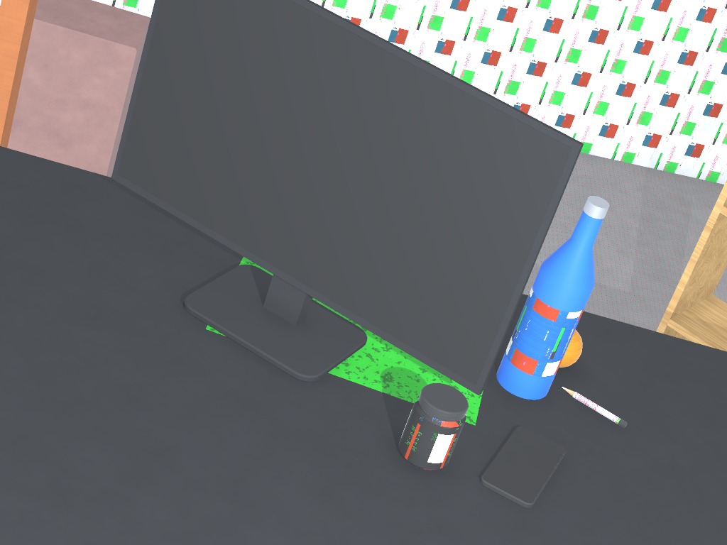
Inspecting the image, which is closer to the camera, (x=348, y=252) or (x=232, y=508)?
(x=232, y=508)

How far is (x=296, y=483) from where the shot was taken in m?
2.011

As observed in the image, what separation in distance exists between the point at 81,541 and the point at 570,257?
766mm

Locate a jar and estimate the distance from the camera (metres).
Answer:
[434, 426], 2.067 metres

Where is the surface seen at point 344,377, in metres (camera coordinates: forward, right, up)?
(2.227, -0.025, -0.139)

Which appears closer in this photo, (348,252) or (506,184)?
(506,184)

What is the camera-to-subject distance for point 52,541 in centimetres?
180.8

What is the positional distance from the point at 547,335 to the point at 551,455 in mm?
165

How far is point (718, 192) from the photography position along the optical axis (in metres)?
5.421

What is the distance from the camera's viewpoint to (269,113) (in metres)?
2.169

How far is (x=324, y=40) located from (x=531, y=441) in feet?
1.939

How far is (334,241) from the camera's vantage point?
2.185 metres

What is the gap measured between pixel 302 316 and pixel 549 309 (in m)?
0.334

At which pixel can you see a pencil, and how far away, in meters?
[597,408], 2.331 meters

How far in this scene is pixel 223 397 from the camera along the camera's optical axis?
211.2 centimetres

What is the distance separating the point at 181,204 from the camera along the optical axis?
2.292 metres

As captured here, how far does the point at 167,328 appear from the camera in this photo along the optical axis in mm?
2203

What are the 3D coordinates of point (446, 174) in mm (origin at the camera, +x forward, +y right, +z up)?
(2067, 102, 121)

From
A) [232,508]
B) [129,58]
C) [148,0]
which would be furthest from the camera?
[148,0]
